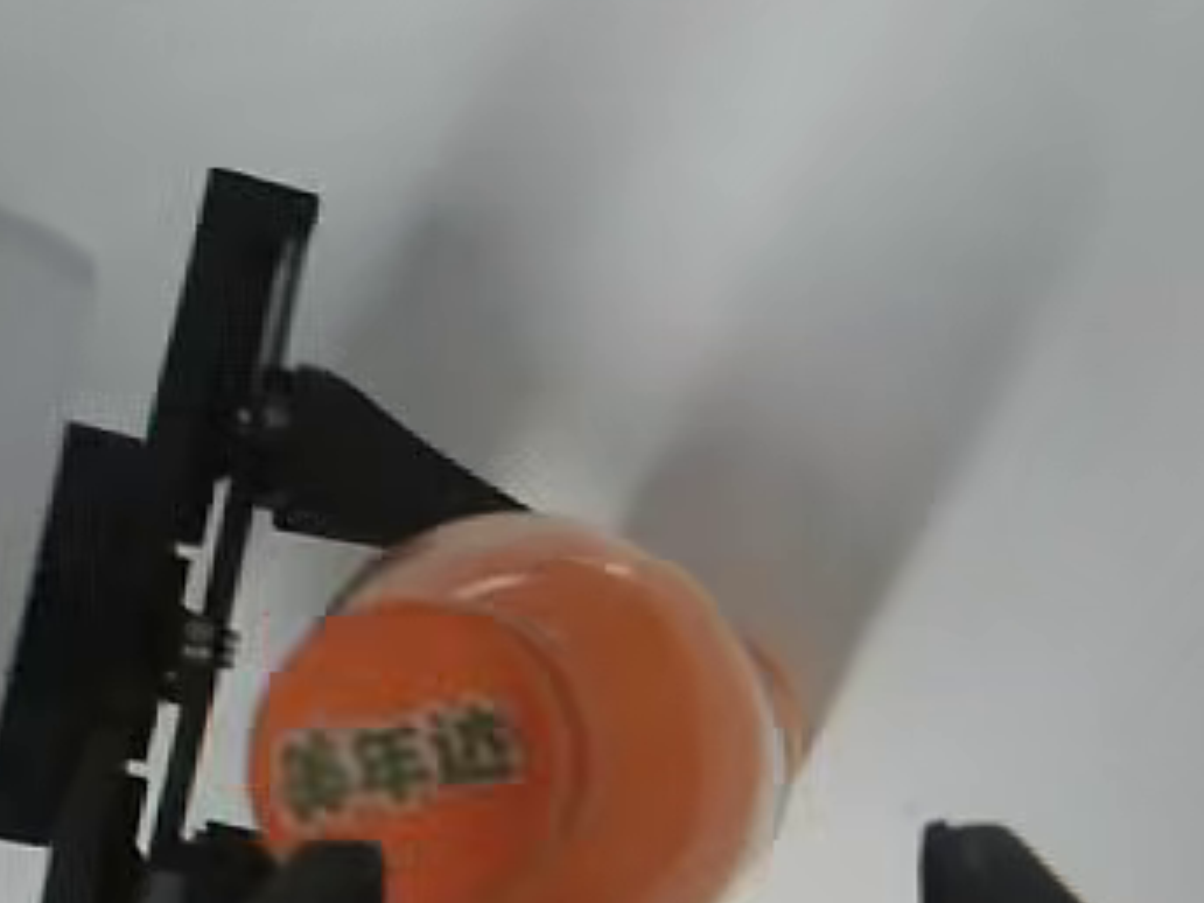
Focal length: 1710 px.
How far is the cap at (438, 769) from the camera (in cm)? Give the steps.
Physical size ≈ 2.9 cm
Opposite edges: (291, 660), (546, 849)
Size in pixels = √((546 - 291)² + (849 - 660)²) = 317 px
Depth = focal length × physical size / size in pixels = 1710 × 2.9 / 317 = 15.6 cm
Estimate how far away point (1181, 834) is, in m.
0.38
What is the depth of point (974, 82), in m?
0.39
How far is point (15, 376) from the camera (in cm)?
19.7
